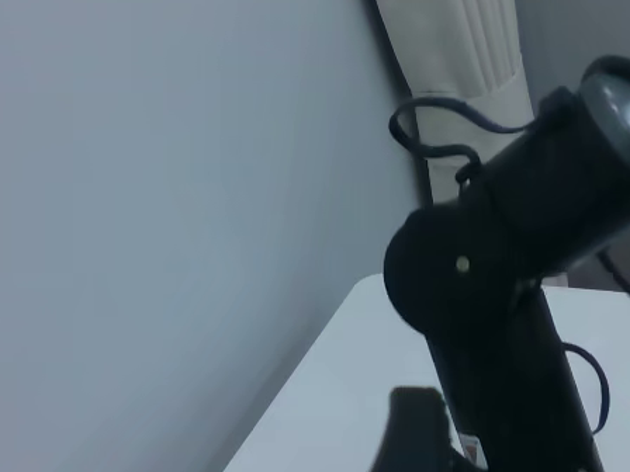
Query: Which sits closer to the camera, the point at (229, 20) or the point at (497, 40), in this frame?
Result: the point at (229, 20)
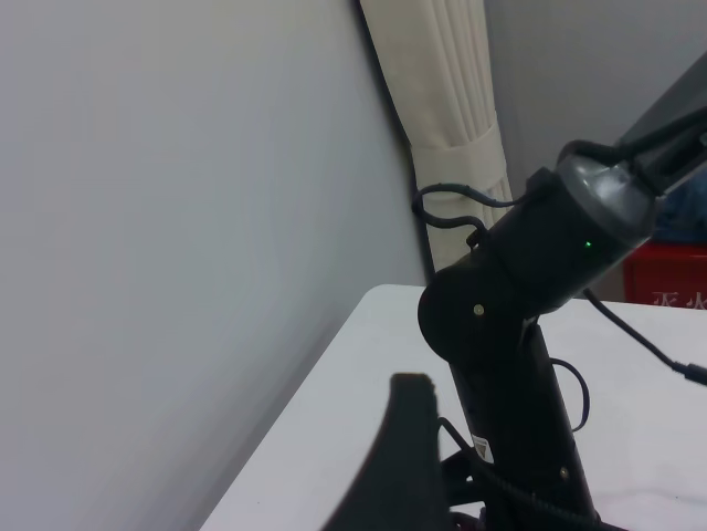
Query: Which sits closer to the camera, the red box at (667, 281) or the point at (73, 193), in this frame?
Result: the point at (73, 193)
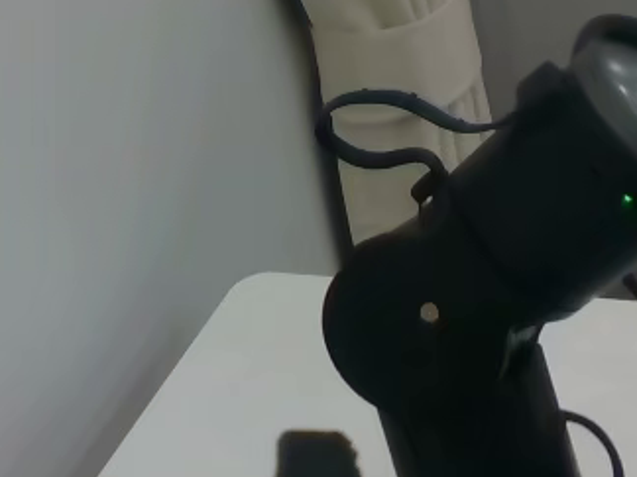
Query: Which sits closer to the camera, the point at (504, 26) or the point at (498, 421), in this frame?
Result: the point at (498, 421)
